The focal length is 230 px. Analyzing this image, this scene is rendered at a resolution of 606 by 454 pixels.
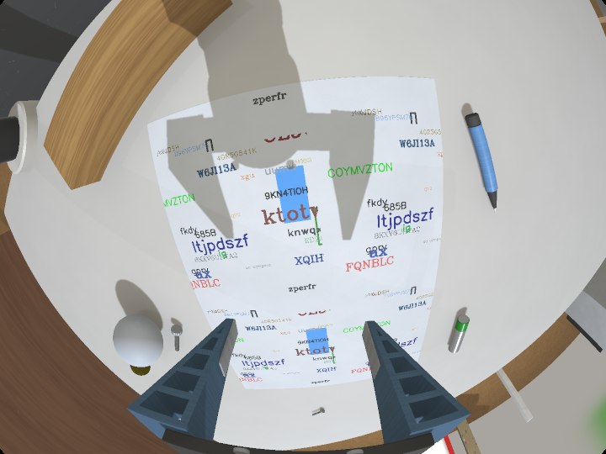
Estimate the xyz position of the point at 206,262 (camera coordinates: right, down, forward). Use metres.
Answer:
(-0.076, 0.028, 0.172)

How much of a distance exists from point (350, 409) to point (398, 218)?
0.286m

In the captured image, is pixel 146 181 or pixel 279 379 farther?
pixel 279 379

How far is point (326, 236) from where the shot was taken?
0.164 metres

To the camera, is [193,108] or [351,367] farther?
[351,367]

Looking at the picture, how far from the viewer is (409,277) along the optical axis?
0.178 m

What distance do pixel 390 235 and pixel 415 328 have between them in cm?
11.1

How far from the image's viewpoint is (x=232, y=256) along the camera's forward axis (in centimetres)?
17.0

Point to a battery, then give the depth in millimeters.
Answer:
(459, 333), 191 millimeters

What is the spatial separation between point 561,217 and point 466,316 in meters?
0.184

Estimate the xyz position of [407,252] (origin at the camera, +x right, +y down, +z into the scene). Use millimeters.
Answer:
(82, 20, 170)

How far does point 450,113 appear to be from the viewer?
13.2cm

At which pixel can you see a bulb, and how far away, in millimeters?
[138,342], 155 millimeters

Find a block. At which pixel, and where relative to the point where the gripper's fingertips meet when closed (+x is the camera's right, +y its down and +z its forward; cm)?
[119,80], offset (-11.0, -15.0, -3.7)

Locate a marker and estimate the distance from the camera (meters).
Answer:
(483,156), 0.133 meters

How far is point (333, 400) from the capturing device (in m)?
0.245

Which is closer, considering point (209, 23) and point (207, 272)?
point (209, 23)

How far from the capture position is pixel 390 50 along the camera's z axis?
0.389 feet

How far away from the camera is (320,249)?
0.168 m

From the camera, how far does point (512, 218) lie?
160 mm

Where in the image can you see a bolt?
(177, 331)

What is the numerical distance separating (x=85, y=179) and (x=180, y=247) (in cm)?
10.1
